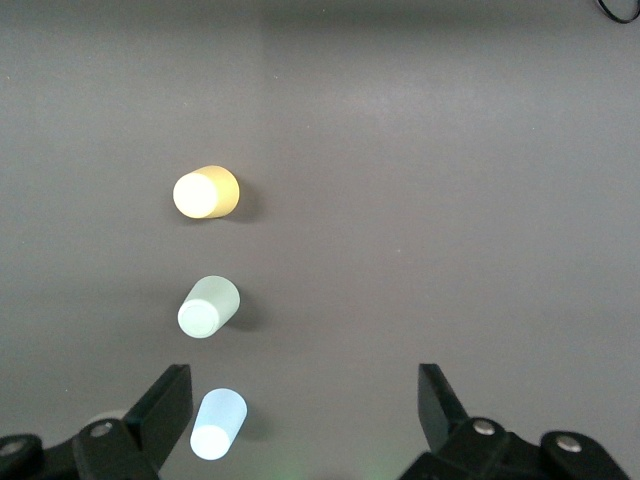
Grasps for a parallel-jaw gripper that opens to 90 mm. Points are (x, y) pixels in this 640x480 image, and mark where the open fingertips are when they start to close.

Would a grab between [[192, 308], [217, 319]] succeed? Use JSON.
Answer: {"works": false, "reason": "too_narrow"}

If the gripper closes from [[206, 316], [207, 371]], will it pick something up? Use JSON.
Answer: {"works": false, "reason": "finger_hits_object"}

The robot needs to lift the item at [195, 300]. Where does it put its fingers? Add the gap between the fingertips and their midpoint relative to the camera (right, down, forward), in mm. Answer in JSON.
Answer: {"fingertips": [[182, 291], [231, 326]], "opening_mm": 83, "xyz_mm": [-161, 94, 537]}

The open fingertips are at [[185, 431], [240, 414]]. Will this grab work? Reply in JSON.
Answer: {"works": true}

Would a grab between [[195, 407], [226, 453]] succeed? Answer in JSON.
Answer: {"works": true}

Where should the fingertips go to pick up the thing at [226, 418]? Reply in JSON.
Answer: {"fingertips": [[190, 419], [242, 436]]}

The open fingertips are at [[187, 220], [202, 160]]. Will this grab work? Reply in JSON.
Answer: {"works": true}

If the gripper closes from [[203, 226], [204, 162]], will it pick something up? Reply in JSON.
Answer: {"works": true}

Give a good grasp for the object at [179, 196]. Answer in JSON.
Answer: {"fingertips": [[197, 164], [215, 224]]}

